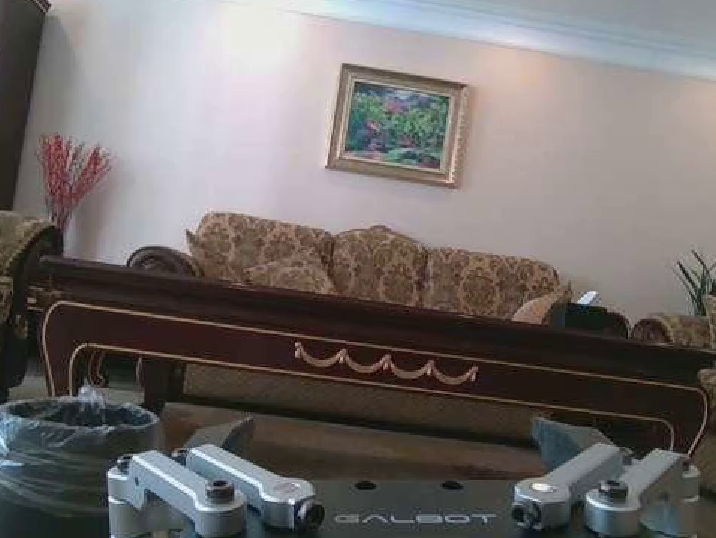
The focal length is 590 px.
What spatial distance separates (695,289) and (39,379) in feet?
11.427

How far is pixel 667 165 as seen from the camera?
3664 millimetres

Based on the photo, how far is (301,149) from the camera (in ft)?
11.753

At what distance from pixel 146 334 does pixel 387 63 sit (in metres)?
2.739

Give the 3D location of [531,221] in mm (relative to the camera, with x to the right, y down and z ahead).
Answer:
(1062, -293, 3598)

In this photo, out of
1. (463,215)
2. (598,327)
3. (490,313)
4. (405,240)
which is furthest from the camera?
(463,215)

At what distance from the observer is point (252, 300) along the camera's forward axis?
1.412 m

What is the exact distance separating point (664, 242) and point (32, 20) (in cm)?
397.4

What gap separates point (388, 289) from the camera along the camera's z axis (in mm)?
3180

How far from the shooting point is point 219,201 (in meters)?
3.535

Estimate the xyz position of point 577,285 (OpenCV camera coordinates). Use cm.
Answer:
(132.9, 10.1, 352.7)

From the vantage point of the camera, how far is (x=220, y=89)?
3.588m

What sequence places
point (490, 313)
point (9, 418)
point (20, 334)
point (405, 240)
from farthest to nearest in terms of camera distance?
point (405, 240) → point (490, 313) → point (20, 334) → point (9, 418)

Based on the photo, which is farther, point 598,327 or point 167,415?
point 167,415

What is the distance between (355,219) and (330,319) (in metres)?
2.179

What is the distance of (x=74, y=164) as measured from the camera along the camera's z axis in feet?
11.155

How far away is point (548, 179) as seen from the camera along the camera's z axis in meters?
3.626

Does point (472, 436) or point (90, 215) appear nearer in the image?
point (472, 436)

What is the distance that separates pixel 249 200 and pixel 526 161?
5.608ft

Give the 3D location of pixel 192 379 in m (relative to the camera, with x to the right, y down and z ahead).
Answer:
(-0.712, 0.479, 2.519)

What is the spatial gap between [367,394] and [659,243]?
2.251 metres

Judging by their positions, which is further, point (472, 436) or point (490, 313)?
point (490, 313)

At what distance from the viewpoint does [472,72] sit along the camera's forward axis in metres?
3.668
